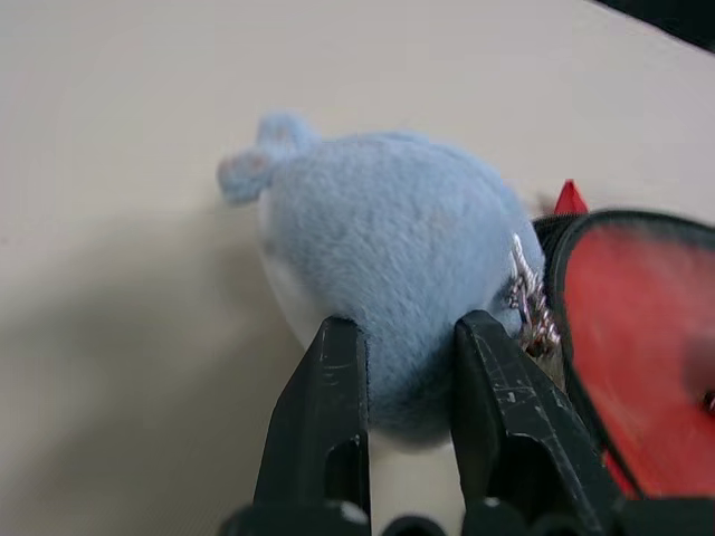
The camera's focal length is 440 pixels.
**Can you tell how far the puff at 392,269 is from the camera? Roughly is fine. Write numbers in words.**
Eighty-six millimetres

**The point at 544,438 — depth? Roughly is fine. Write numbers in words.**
Sixty-one millimetres

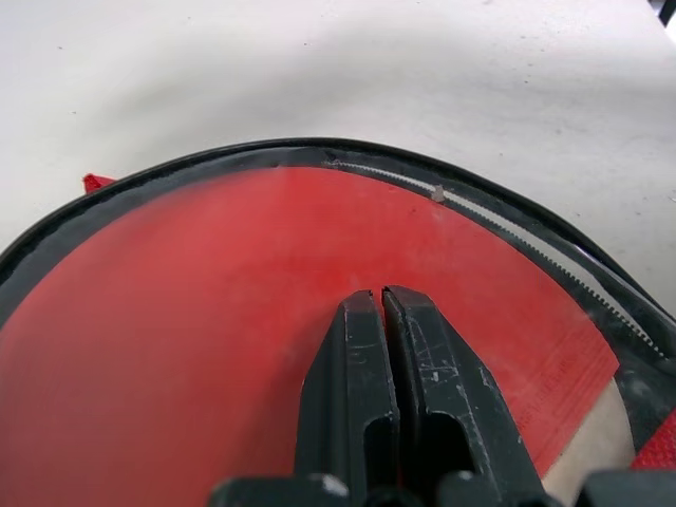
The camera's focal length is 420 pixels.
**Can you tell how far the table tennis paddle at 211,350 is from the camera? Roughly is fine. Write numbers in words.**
One hundred one millimetres

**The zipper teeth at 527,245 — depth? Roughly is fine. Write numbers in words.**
One hundred twenty-four millimetres

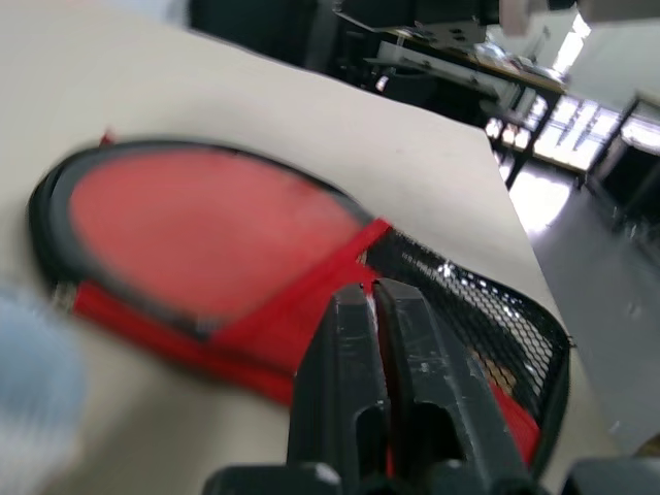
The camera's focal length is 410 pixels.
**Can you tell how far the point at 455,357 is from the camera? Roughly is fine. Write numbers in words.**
Sixty-eight millimetres

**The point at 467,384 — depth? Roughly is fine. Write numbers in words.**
Sixty-four millimetres

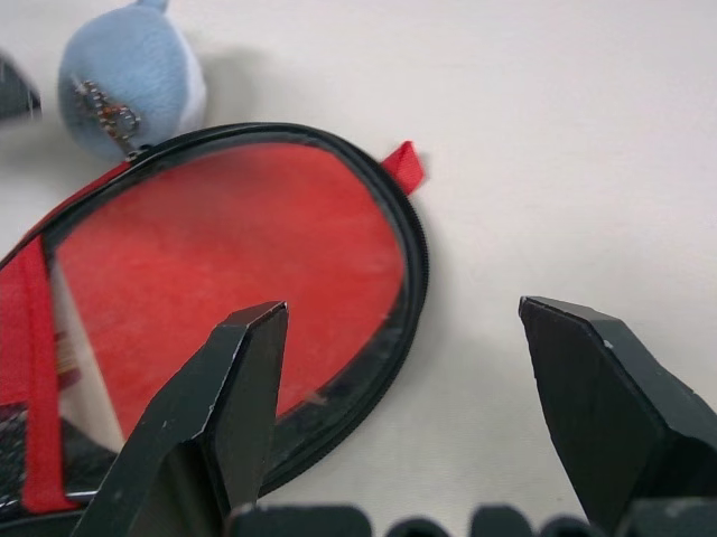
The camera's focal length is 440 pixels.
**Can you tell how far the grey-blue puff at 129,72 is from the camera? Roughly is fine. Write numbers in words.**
Two hundred five millimetres

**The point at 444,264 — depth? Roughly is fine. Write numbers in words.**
One hundred eighty-nine millimetres

